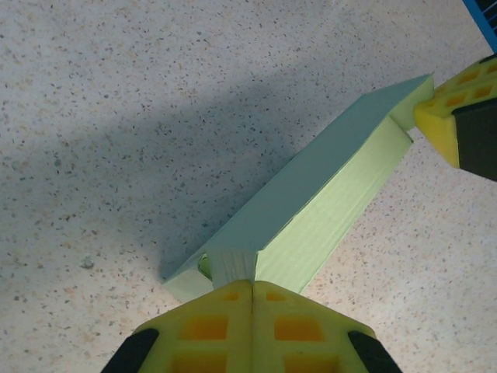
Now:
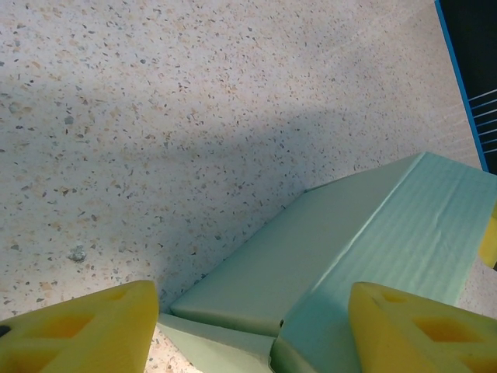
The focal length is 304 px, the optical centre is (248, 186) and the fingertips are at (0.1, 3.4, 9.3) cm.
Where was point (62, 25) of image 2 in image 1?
[35, 90]
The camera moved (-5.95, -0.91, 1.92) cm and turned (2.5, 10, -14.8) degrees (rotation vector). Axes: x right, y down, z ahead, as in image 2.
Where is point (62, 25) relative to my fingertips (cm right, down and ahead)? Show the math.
Same point in image 1: (35, 90)
Lens distortion: small
Without the rotation = (35, 90) rotated by (-2.5, -10, 14.8) degrees = (-14, 27)
Shift in x = -14 - 62 = -76 px
Pixels from centre = -14 - 248 = -262 px
Depth = (focal length * move right - pixels from centre * move ahead) / shift = (304 * (-5.95) - (-262) * 1.92) / (-76) = (-1808.8 - (-503.04)) / (-76) = -1305.76 / (-76) = 17.2 cm
Right of the camera ~ -10.7 cm
Down from the camera ~ -9.2 cm
Offset = (right, down, depth) - fingertips = (-10.7, -9.2, 17.2) - (0.1, 3.4, 9.3) = (-10.8, -12.6, 7.9) cm
Between the fingers? no
